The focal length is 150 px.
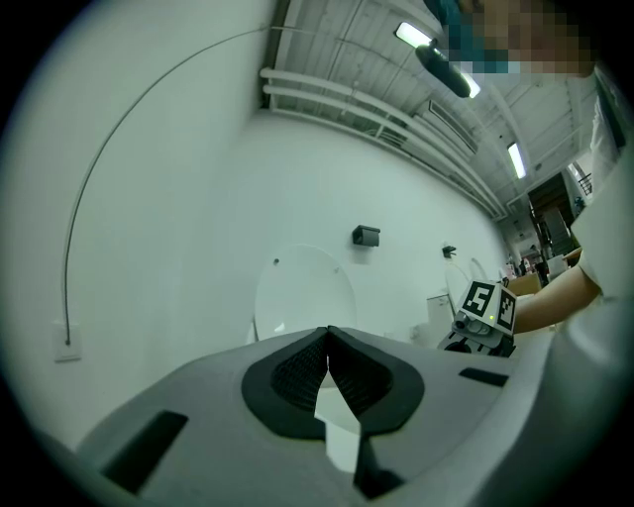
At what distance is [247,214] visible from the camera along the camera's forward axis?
876mm

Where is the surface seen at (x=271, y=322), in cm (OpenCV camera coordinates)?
(-14.3, 20.6, 41.5)

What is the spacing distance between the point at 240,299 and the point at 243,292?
4.0 cm

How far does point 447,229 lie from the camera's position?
1.430 meters

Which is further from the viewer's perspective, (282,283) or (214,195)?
(214,195)

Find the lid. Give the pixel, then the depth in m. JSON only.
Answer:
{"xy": [302, 292], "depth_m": 0.517}

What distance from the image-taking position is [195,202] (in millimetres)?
755

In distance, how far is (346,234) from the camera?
1.020 m

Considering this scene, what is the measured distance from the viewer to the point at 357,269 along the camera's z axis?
3.146 ft

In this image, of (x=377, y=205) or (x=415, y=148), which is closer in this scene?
(x=377, y=205)

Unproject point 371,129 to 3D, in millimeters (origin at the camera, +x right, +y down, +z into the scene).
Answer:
(656, -1571, 1502)

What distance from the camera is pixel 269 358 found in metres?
0.064

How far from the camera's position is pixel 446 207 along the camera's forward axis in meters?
1.584

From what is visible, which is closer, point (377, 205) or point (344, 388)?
point (344, 388)

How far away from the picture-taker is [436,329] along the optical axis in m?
0.743

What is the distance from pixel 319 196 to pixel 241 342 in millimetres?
1054

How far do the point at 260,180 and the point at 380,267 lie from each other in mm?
1070

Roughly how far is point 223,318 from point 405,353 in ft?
2.851
